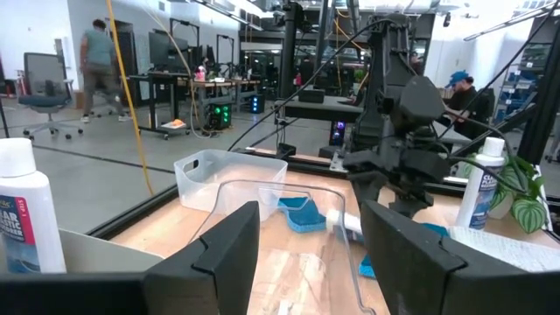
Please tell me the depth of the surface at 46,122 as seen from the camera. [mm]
The depth is 4232 mm.
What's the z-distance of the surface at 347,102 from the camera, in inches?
The camera is 50 in from the surface at 347,102.
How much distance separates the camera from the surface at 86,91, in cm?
About 441 cm from the camera.
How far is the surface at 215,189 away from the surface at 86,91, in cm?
approx 503 cm
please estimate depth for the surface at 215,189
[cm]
The camera is 51 cm from the surface at 215,189.
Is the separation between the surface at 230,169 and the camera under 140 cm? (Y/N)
Y
